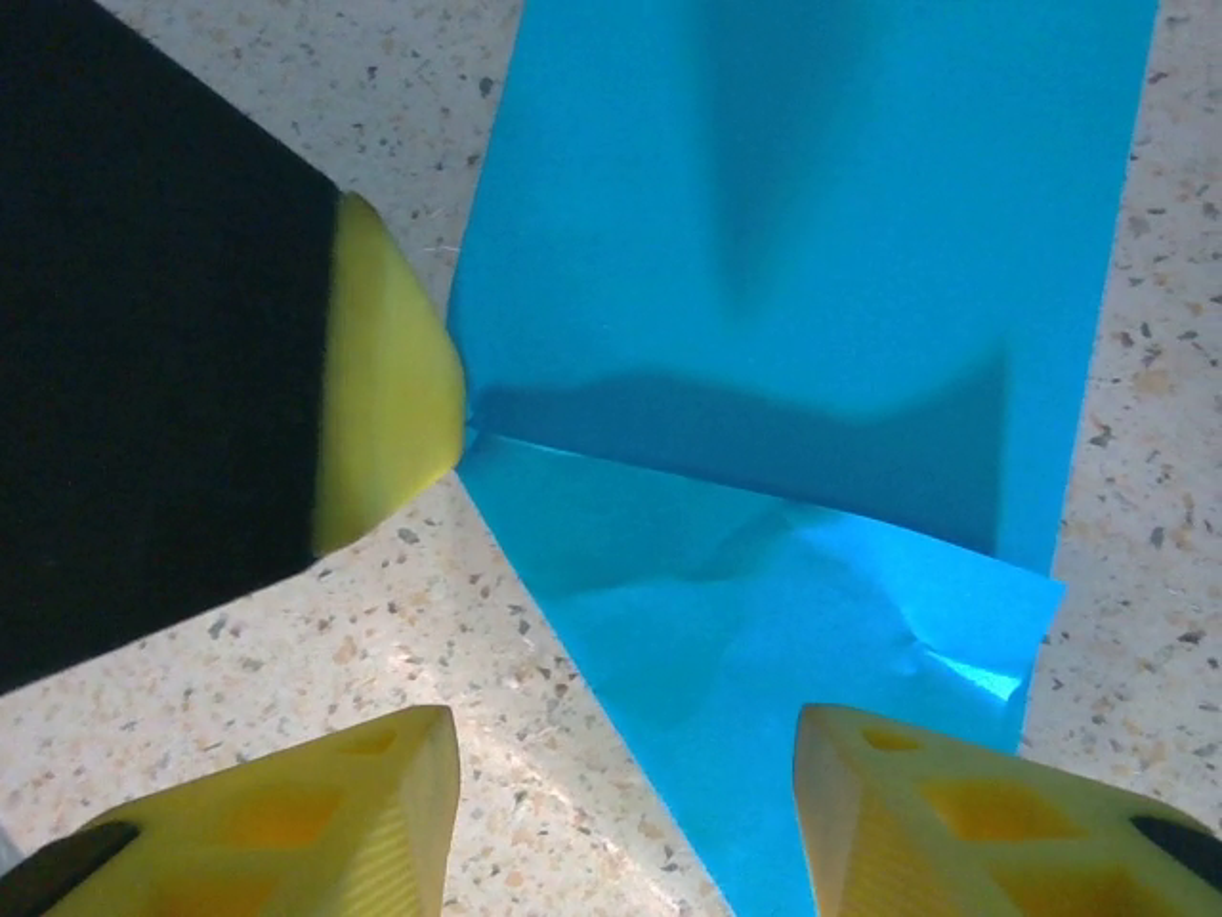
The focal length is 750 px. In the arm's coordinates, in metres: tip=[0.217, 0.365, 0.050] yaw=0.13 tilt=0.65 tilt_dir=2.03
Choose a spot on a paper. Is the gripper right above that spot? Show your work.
Paper: at (802, 287)
Where the gripper would land: (676, 698)
Error right in the image ≈ 0.024 m
Error up in the image ≈ 0.070 m
Image right, in the arm's axes = (cos(yaw), sin(yaw)) = (cos(0.13), sin(0.13)) = (0.992, 0.130)
Image up, in the arm's axes = (-sin(yaw), cos(yaw)) = (-0.130, 0.992)
Move = error right × image right + error up × image up = 0.024 × (0.992, 0.130) + 0.070 × (-0.130, 0.992) = (0.015, 0.073) m
New position = tip + move = (0.217, 0.365) + (0.015, 0.073) = (0.232, 0.438) m
Distance to move = √(0.015² + 0.073²) = 0.075 m
Lined up (within 0.02 m)? 0.075 ≥ 0.02, so no
